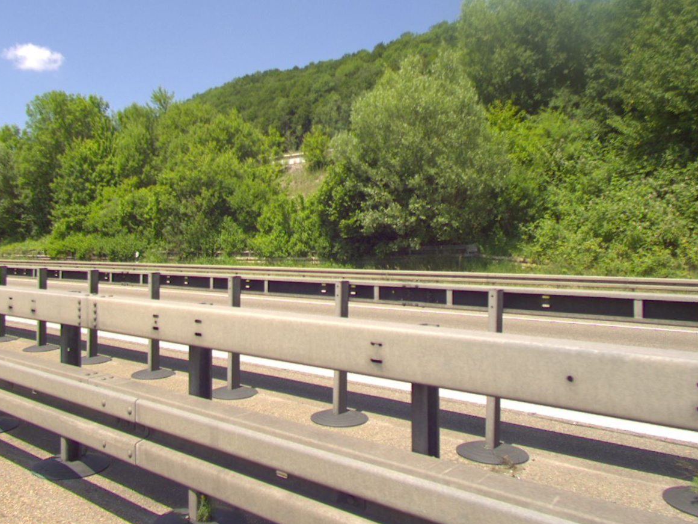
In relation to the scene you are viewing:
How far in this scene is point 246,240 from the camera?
32.1 metres

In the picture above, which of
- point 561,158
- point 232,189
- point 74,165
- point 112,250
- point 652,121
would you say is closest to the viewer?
point 652,121

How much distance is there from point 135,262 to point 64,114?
972 inches

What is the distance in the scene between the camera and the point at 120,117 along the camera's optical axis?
171 feet

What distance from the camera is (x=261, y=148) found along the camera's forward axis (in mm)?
40736

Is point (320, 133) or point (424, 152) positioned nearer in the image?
point (424, 152)

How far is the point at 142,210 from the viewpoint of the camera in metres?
36.9

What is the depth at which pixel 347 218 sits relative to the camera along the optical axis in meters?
27.7

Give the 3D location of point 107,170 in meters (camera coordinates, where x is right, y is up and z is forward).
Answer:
(-18.03, 6.61, 42.94)

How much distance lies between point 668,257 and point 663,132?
611 cm

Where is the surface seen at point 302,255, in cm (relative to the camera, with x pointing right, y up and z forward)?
(-239, 34, 2976)

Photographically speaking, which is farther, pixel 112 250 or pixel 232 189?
pixel 112 250

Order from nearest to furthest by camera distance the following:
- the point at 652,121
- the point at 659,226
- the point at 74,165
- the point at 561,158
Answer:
the point at 659,226 < the point at 652,121 < the point at 561,158 < the point at 74,165

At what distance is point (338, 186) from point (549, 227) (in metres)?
8.91

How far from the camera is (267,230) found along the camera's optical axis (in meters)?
31.4

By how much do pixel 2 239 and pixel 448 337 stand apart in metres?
52.1

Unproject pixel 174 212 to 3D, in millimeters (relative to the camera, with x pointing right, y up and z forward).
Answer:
(-10199, 2825, 34156)

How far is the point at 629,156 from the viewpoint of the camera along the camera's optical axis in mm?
25354

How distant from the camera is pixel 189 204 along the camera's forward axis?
1320 inches

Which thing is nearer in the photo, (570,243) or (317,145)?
(570,243)

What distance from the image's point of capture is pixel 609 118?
27997mm

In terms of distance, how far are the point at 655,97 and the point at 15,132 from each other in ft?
176

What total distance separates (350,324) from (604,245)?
45.7ft
